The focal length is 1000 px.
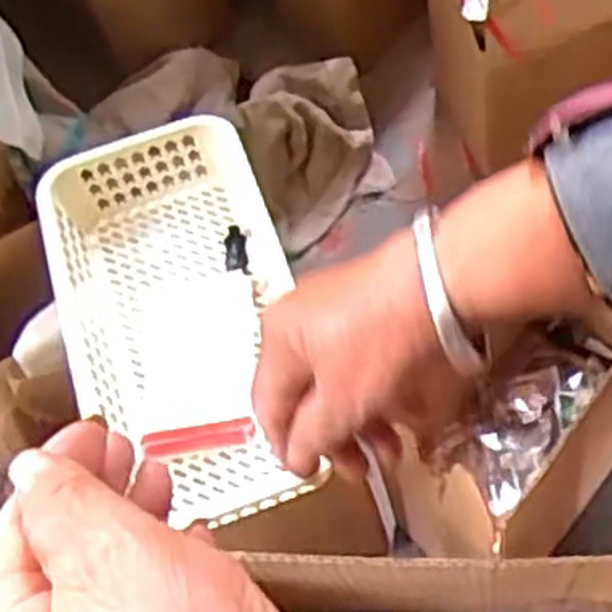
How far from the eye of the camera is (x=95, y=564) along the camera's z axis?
0.226 m

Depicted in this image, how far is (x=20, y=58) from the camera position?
2.462 ft

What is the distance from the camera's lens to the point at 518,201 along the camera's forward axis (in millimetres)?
351

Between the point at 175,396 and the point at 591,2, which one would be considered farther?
the point at 591,2

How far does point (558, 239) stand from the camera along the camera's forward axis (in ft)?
1.124

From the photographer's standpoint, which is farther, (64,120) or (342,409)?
(64,120)

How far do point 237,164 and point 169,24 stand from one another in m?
0.405

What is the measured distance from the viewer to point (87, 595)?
0.728 ft

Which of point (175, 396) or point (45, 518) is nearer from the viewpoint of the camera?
point (45, 518)

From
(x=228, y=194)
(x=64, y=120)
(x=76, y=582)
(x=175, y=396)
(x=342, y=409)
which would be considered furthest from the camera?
(x=64, y=120)

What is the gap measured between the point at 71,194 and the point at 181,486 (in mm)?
220

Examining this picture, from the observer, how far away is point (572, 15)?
0.711 m

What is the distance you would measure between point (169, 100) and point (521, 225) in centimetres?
61.1

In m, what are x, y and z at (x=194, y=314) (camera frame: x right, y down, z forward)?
(-0.068, 0.006, 0.638)

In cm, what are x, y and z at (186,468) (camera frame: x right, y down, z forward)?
(-6.6, 9.2, 57.8)

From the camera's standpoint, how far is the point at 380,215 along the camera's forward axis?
90.0 centimetres

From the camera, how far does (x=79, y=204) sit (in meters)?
0.686

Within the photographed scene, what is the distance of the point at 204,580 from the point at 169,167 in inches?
19.27

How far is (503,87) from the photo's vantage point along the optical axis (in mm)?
765

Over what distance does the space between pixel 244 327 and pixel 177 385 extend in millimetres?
52

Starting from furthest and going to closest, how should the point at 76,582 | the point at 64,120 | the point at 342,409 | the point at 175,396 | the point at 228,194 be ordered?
the point at 64,120, the point at 228,194, the point at 175,396, the point at 342,409, the point at 76,582

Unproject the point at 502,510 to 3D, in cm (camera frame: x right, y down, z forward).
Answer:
(12.9, 13.5, 64.8)

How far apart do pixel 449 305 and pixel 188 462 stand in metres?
0.264
